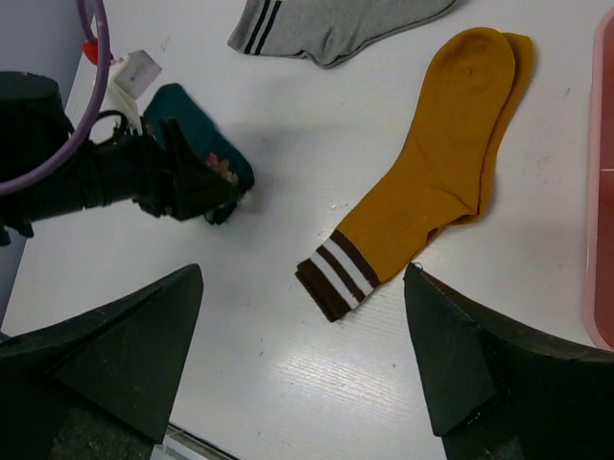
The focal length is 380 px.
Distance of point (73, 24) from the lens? 75.7 centimetres
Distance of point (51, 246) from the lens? 64.4 centimetres
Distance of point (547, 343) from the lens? 7.4 centimetres
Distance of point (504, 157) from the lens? 33.5 centimetres
